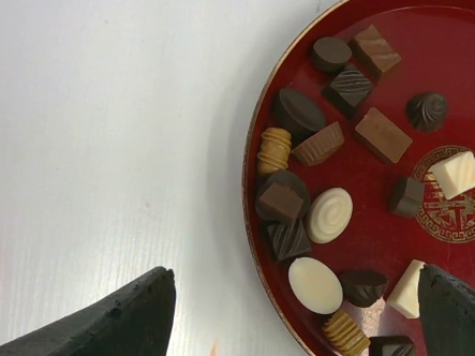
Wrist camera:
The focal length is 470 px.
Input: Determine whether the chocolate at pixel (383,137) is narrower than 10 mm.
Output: nope
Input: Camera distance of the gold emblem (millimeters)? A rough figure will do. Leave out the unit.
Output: 326
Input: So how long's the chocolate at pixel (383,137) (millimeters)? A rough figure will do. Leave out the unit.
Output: 35
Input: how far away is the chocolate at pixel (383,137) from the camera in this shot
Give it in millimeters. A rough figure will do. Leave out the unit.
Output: 305
